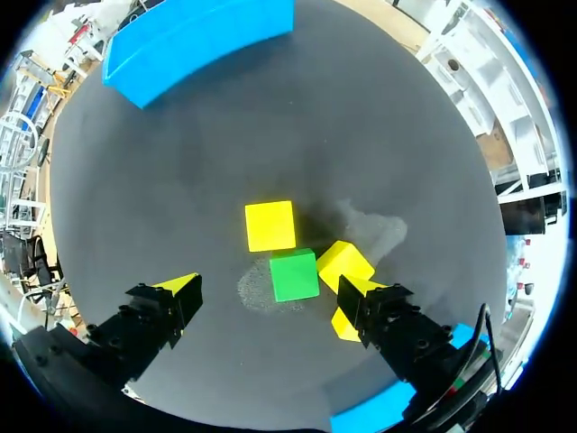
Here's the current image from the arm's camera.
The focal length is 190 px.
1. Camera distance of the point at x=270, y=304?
0.140 m
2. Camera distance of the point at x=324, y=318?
0.136 m
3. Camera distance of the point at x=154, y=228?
0.150 m
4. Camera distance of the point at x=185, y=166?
0.152 m
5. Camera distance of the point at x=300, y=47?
0.154 m
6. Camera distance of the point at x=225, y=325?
0.141 m
